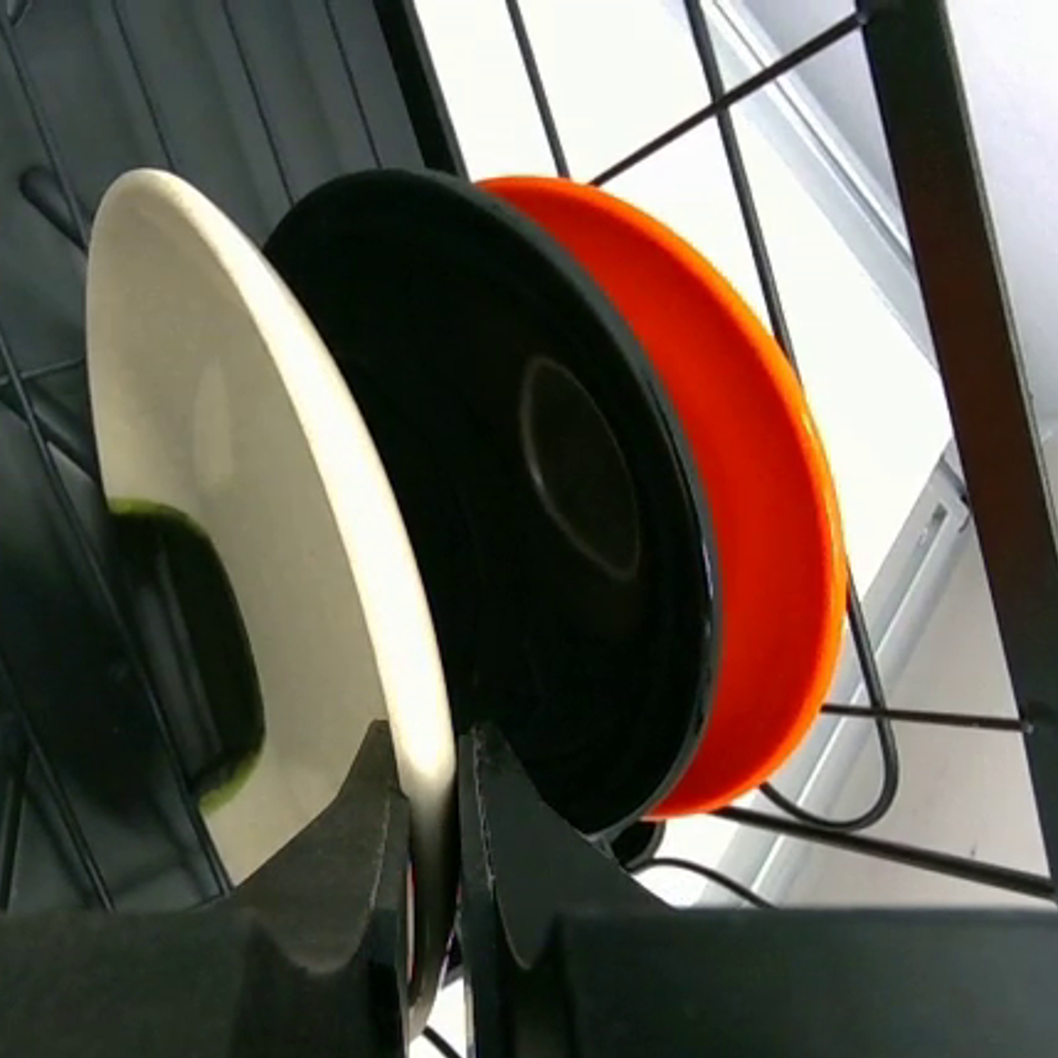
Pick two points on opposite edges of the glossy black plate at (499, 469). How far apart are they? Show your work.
True span ≈ 12.4 cm
Edges: (404, 170), (658, 799)
Apparent span = √((658 − 404)² + (799 − 170)²) = 678 px
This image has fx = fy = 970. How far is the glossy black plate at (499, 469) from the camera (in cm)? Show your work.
Distance = focal length × true span ÷ apparent span = 970 × 12.4 ÷ 678 = 17.7 cm
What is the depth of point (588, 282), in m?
0.16
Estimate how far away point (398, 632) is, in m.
0.11
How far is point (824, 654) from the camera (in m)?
0.18
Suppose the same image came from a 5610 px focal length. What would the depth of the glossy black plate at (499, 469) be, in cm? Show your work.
Distance = focal length × true span ÷ apparent span = 5610 × 12.4 ÷ 678 = 102.6 cm
